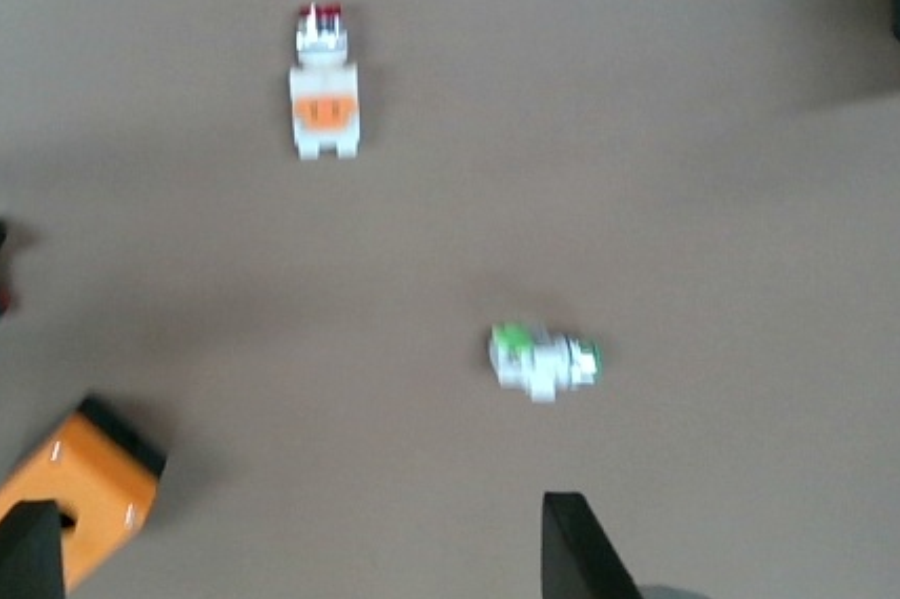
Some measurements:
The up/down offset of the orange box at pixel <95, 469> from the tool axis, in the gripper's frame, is 12.0 cm down.
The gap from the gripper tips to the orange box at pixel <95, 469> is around 35.8 cm.
